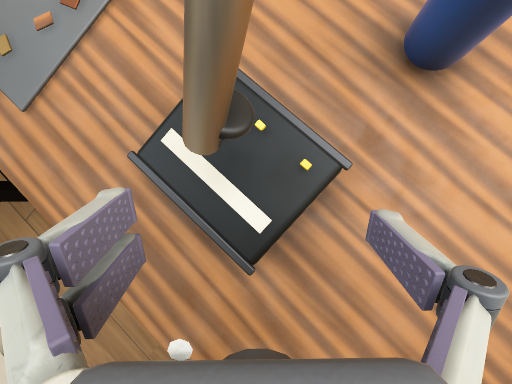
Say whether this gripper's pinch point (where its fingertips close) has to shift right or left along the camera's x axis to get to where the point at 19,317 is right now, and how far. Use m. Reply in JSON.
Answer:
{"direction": "left", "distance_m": 0.052}

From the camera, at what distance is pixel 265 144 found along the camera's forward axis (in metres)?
0.208

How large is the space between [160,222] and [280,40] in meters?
0.233

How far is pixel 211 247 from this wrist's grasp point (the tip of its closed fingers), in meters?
0.146

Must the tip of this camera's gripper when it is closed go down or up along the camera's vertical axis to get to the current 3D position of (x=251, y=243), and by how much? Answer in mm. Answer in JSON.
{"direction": "down", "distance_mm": 25}

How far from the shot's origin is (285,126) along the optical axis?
0.206 m

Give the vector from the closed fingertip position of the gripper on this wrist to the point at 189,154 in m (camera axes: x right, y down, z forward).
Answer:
(-0.057, -0.050, 0.084)

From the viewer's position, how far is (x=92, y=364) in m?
1.153

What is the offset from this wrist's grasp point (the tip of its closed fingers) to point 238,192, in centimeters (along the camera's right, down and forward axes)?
(-1.4, -1.7, 7.7)

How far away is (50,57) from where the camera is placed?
29.5 centimetres

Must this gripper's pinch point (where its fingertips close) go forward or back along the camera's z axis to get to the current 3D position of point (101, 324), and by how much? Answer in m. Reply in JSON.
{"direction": "back", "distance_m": 0.032}

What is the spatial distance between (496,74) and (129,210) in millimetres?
326

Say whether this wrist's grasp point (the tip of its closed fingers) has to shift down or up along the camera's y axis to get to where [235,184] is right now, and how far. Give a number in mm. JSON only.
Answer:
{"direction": "up", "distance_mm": 24}

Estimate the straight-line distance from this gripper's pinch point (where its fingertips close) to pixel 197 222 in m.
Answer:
0.097

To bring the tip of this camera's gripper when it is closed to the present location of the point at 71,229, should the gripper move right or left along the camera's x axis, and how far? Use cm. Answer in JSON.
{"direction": "left", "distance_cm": 6.3}

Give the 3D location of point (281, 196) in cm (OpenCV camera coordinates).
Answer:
(2.1, 0.4, 20.5)

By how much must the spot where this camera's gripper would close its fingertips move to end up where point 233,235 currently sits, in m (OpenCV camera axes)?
(-0.018, 0.019, 0.078)

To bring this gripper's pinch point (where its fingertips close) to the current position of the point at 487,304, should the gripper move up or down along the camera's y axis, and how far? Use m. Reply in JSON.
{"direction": "down", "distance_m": 0.017}

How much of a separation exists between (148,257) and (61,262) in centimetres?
20.7

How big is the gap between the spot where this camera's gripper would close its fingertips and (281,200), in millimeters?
77
